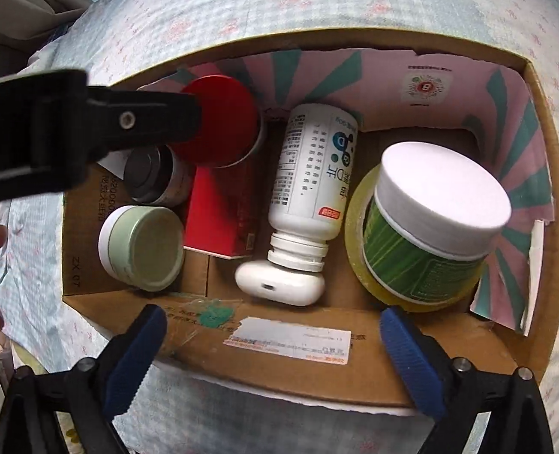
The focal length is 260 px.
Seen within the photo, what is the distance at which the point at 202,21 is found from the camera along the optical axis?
244mm

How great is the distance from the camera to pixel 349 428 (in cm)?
16.6

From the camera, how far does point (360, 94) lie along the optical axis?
0.448 ft

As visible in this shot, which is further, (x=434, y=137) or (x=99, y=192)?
(x=99, y=192)

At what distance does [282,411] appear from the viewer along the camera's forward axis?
18.5 cm

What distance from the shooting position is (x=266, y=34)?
0.353ft

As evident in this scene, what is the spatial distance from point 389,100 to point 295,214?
0.092 meters

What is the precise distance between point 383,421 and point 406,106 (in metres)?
0.234

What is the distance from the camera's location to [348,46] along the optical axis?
0.103m

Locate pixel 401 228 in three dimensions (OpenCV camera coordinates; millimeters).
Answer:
(50, 0, 100)

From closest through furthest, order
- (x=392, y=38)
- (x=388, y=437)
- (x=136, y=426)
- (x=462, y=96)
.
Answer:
(x=392, y=38), (x=462, y=96), (x=388, y=437), (x=136, y=426)

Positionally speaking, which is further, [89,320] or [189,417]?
[189,417]

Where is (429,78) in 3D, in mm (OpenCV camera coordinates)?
(83, -82, 110)

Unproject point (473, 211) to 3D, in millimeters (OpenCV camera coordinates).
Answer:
(76, -7, 82)

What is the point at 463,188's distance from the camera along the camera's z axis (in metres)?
0.091

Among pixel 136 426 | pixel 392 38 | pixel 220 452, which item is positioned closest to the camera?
pixel 392 38

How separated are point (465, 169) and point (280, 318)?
0.136 metres

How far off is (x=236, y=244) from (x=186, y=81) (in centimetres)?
11.6

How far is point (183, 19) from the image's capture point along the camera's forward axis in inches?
10.13

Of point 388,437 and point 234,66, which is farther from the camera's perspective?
point 388,437

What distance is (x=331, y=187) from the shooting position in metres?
0.152

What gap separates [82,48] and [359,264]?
27.55 inches

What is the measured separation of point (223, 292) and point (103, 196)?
135 millimetres
